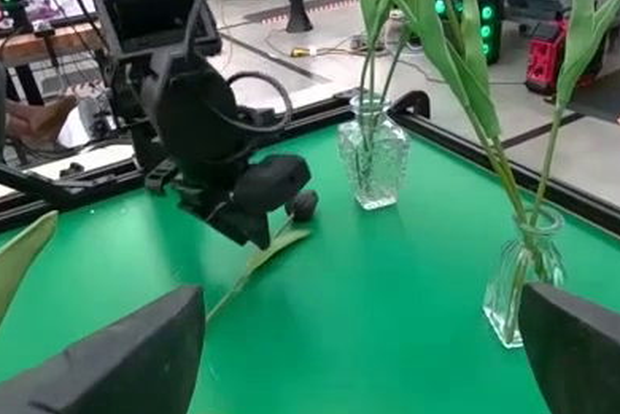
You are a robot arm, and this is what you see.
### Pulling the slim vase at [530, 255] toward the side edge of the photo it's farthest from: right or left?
left

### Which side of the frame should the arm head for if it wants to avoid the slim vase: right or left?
left

